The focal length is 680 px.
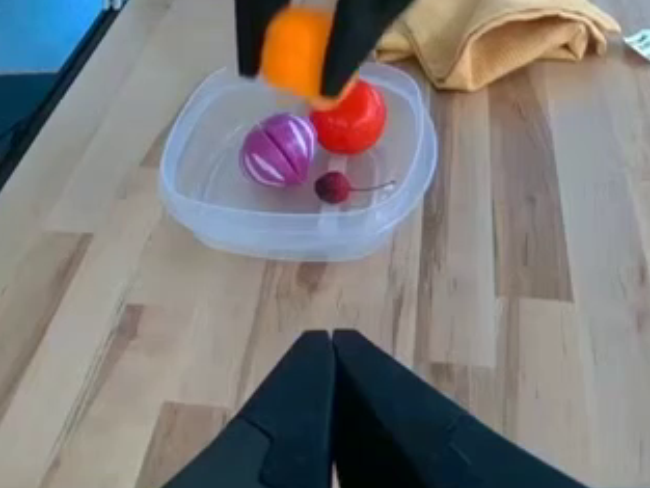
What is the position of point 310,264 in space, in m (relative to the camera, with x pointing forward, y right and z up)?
(0.428, -0.010, -0.013)

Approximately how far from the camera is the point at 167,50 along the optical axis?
0.608m

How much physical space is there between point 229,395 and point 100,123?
0.282m

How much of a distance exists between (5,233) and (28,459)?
179mm

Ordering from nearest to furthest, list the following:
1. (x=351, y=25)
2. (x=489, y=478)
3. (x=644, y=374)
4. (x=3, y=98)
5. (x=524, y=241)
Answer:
1. (x=489, y=478)
2. (x=351, y=25)
3. (x=644, y=374)
4. (x=524, y=241)
5. (x=3, y=98)

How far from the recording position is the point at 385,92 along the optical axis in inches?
18.73

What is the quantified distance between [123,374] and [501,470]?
34.4cm

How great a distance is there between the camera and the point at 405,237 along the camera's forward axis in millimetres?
440

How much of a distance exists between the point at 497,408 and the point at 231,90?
33.3 centimetres

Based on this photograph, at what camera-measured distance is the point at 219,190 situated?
0.476m

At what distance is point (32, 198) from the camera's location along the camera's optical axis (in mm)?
480

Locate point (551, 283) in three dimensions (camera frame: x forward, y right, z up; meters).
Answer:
(0.410, 0.132, -0.023)

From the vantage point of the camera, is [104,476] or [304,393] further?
[104,476]

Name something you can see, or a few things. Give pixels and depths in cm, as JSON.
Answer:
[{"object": "small dark cherry", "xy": [333, 187], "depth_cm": 44.0}]

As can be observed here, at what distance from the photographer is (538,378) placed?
366 millimetres

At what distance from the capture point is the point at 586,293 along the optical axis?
15.85 inches

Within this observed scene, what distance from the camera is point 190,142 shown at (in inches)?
20.07

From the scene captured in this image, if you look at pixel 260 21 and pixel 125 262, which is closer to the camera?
pixel 260 21
